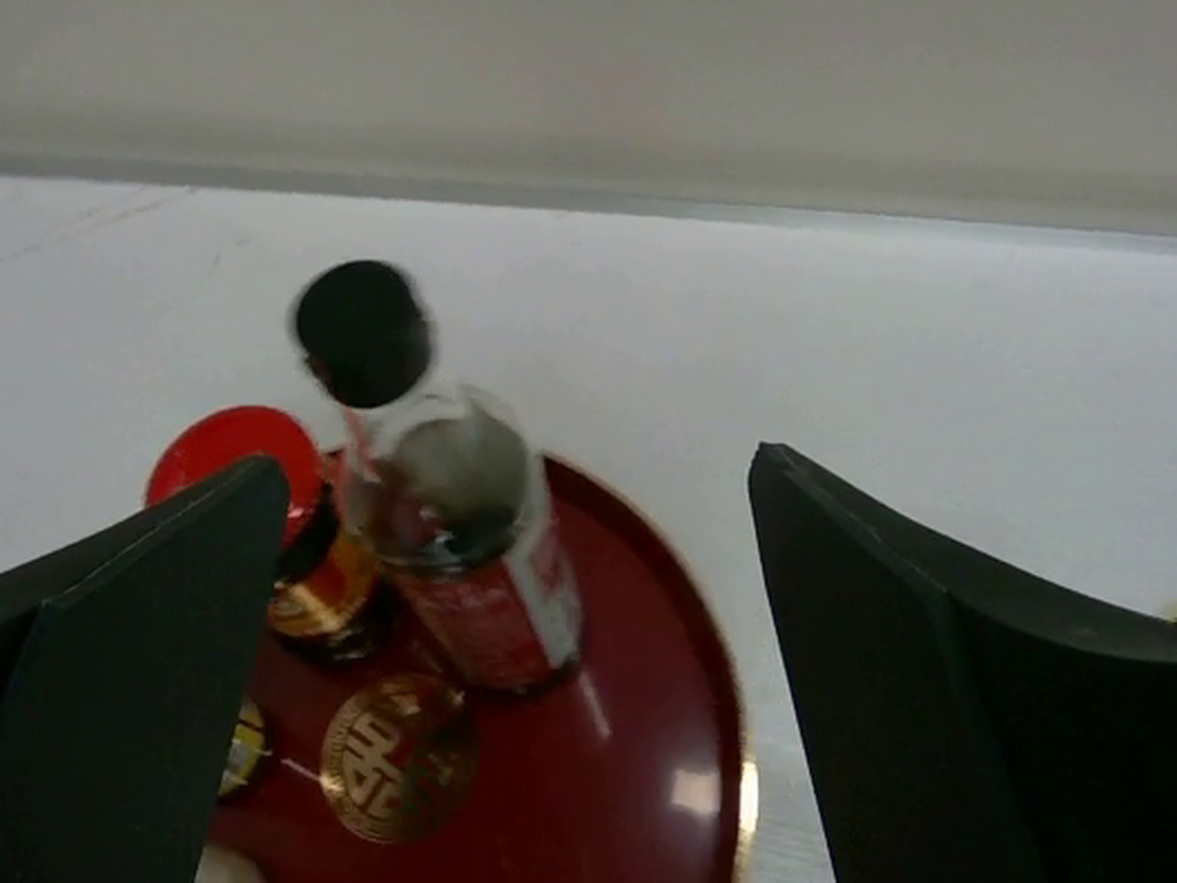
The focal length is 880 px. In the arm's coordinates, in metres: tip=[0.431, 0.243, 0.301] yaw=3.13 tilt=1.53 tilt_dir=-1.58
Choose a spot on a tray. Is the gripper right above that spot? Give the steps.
Tray: at (614, 777)
Going straight down, the gripper lands at: (625, 798)
Error right in the picture ~ -0.004 m
Error up in the picture ~ 0.008 m
Picture right, in the arm's axes = (cos(yaw), sin(yaw)) = (cos(3.13), sin(3.13)) = (-1.000, 0.012)
Picture up, in the arm's axes = (-sin(yaw), cos(yaw)) = (-0.012, -1.000)
Move = error right * picture right + error up * picture up = -0.004 * (-1.000, 0.012) + 0.008 * (-0.012, -1.000) = (0.004, -0.008) m
Target = tip + move = (0.431, 0.243) + (0.004, -0.008) = (0.435, 0.235) m
Distance to move = sqrt(0.004**2 + (-0.008)**2) = 0.009 m
Lined up (within 0.02 m)? 0.009 < 0.02, so yes
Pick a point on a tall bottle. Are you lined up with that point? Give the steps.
Tall bottle: at (444, 493)
Going straight down, the gripper lands at: (625, 798)
Error right in the picture ~ -0.038 m
Error up in the picture ~ 0.049 m
Picture right, in the arm's axes = (cos(yaw), sin(yaw)) = (cos(3.13), sin(3.13)) = (-1.000, 0.012)
Picture up, in the arm's axes = (-sin(yaw), cos(yaw)) = (-0.012, -1.000)
Move = error right * picture right + error up * picture up = -0.038 * (-1.000, 0.012) + 0.049 * (-0.012, -1.000) = (0.037, -0.049) m
Target = tip + move = (0.431, 0.243) + (0.037, -0.049) = (0.468, 0.194) m
Distance to move = sqrt(0.037**2 + (-0.049)**2) = 0.061 m
Lined up (within 0.02 m)? 0.061 >= 0.02, so no
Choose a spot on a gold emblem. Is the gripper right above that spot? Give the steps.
Gold emblem: at (400, 743)
Going straight down, the gripper lands at: (625, 798)
Error right in the picture ~ -0.098 m
Error up in the picture ~ 0.026 m
Picture right, in the arm's axes = (cos(yaw), sin(yaw)) = (cos(3.13), sin(3.13)) = (-1.000, 0.012)
Picture up, in the arm's axes = (-sin(yaw), cos(yaw)) = (-0.012, -1.000)
Move = error right * picture right + error up * picture up = -0.098 * (-1.000, 0.012) + 0.026 * (-0.012, -1.000) = (0.098, -0.027) m
Target = tip + move = (0.431, 0.243) + (0.098, -0.027) = (0.529, 0.216) m
Distance to move = sqrt(0.098**2 + (-0.027)**2) = 0.102 m
Lined up (within 0.02 m)? 0.102 >= 0.02, so no
